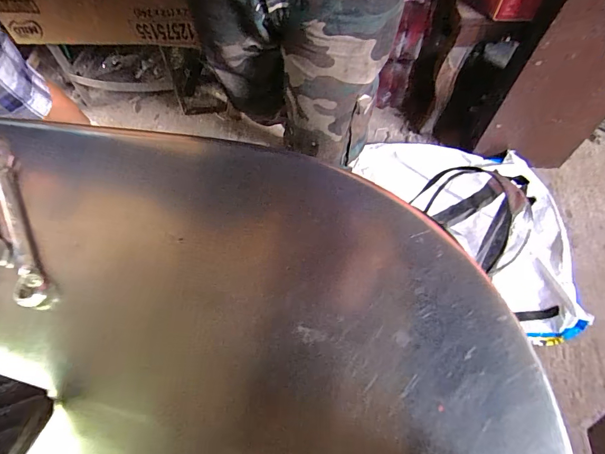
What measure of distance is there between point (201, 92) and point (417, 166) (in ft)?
2.72

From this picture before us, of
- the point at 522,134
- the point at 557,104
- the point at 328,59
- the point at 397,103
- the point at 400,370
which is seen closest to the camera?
the point at 400,370

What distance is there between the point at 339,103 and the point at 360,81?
47 mm

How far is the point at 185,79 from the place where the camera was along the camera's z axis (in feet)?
4.28

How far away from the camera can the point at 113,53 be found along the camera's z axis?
1423 mm

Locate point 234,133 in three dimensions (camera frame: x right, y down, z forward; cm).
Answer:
(-24.8, -34.1, 129.1)

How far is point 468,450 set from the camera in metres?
0.20

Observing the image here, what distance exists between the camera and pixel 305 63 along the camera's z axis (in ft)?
1.79

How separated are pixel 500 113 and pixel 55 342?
1.12 m

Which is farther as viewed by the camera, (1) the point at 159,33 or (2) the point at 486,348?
(1) the point at 159,33

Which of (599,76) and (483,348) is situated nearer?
(483,348)

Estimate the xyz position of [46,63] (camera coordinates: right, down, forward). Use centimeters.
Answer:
(-101.7, -65.1, 136.7)

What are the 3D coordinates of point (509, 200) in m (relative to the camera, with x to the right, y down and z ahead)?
(0.426, -0.056, 0.764)

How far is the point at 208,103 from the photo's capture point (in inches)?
52.74

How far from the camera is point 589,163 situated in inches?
47.48

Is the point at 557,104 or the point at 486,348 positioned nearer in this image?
the point at 486,348

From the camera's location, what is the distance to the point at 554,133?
1.11 m

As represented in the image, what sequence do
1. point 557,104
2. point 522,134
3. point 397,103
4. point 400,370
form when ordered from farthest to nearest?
point 397,103, point 522,134, point 557,104, point 400,370

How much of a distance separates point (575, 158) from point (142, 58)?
162.0 cm

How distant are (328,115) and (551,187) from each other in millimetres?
932

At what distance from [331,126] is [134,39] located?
0.73 metres

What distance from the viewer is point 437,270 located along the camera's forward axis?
0.24 meters

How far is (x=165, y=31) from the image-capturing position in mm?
989
